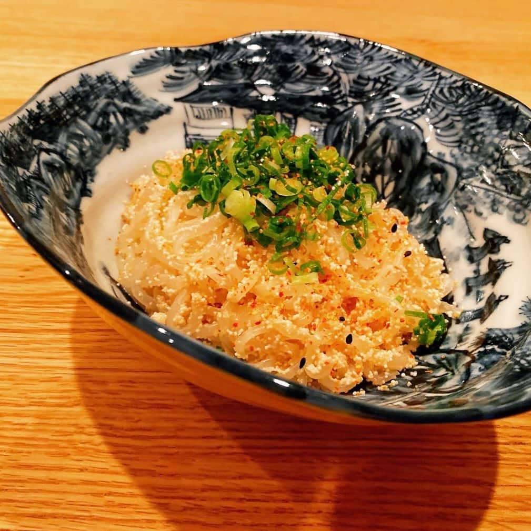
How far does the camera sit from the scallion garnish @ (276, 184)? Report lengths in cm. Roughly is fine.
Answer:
22 centimeters
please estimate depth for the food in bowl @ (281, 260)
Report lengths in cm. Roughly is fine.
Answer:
22 centimeters
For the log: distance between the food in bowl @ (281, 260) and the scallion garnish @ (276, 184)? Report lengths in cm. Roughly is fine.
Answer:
2 centimeters
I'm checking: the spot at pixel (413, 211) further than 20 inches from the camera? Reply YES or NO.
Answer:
NO
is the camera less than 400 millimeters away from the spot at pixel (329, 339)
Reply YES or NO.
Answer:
YES
